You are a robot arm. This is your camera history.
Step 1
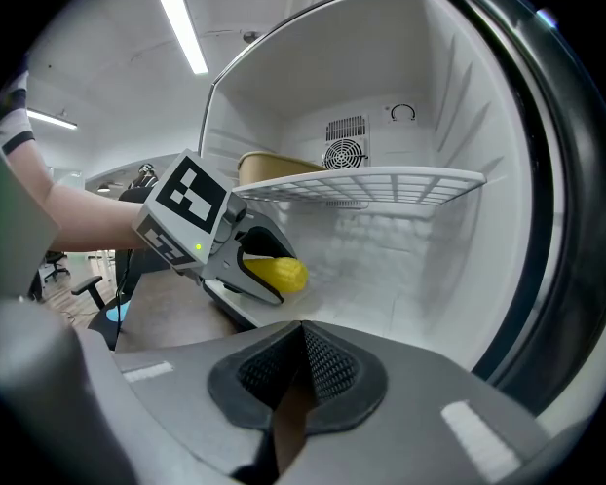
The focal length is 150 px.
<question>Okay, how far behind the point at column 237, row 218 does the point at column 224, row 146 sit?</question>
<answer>9.3 centimetres</answer>
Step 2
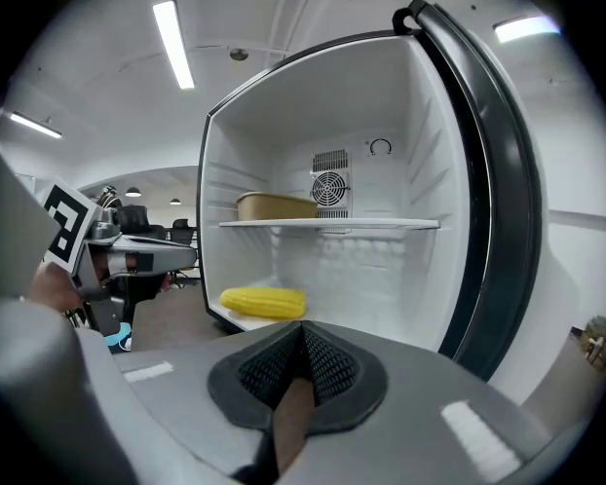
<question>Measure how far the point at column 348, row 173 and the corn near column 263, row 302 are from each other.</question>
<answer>32.6 centimetres</answer>
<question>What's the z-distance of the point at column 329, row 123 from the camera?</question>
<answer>27.6 centimetres</answer>
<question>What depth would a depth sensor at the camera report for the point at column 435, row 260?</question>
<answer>12.1 centimetres</answer>
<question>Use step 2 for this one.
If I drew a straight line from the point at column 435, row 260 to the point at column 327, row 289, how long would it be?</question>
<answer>27.5 centimetres</answer>
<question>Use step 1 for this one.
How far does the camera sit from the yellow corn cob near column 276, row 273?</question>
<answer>19.2 centimetres</answer>
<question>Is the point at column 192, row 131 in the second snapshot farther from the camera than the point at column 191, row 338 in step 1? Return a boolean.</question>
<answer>True</answer>
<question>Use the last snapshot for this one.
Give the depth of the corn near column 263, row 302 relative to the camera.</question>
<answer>22.8 centimetres</answer>
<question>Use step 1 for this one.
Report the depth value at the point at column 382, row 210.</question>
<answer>25.8 centimetres</answer>
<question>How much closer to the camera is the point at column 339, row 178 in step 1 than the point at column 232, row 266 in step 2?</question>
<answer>19.3 centimetres</answer>
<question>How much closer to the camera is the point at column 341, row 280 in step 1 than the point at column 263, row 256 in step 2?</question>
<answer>11.5 centimetres</answer>
